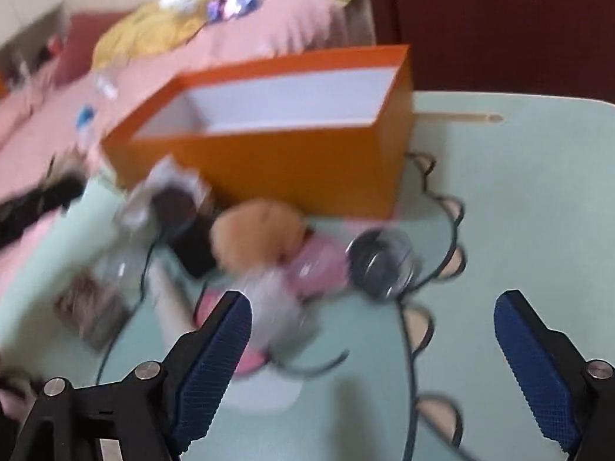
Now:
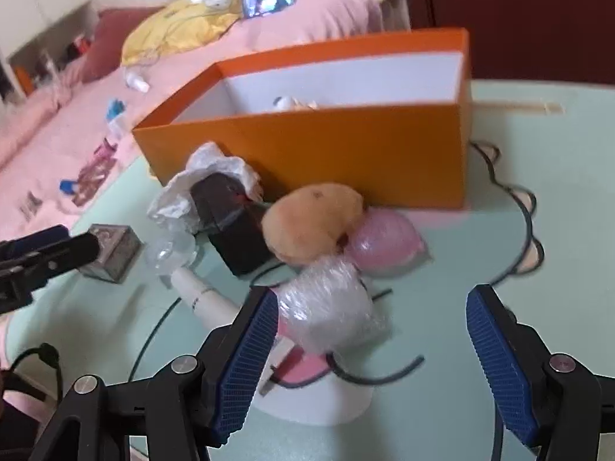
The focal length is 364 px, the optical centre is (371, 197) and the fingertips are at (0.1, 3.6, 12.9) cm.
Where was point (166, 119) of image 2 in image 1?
[131, 130]
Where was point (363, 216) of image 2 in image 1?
[300, 227]
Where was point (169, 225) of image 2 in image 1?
[130, 235]
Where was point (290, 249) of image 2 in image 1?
[234, 257]
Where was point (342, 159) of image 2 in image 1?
[283, 173]
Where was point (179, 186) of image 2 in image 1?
[141, 198]
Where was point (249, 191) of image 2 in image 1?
[201, 203]
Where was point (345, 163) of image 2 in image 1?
[286, 177]
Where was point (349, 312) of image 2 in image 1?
[282, 313]
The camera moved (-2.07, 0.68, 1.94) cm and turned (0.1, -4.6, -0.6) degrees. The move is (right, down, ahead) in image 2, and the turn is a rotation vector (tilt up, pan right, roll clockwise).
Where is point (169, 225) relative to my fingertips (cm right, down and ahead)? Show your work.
Same point in image 1: (130, 235)
Lens distortion: too large to triangulate
Depth by eye ≈ 20.9 cm
Right of the camera ≈ -13.1 cm
Down from the camera ≈ 1.8 cm
Offset = (right, down, depth) - fingertips = (-13.1, 1.8, 20.9) - (0.1, 3.6, 12.9) = (-13.2, -1.8, 8.0) cm
Between the fingers? no
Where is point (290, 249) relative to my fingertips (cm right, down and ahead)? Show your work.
Same point in image 1: (234, 257)
Lens distortion: too large to triangulate
Depth by eye ≈ 17.0 cm
Right of the camera = (x - centre x) × depth / focal length = (290 - 371) × 17.0 / 364 = -3.8 cm
Down from the camera = (y - centre y) × depth / focal length = (249 - 197) × 17.0 / 364 = 2.4 cm
Offset = (right, down, depth) - fingertips = (-3.8, 2.4, 17.0) - (0.1, 3.6, 12.9) = (-3.9, -1.2, 4.1) cm
Between the fingers? no
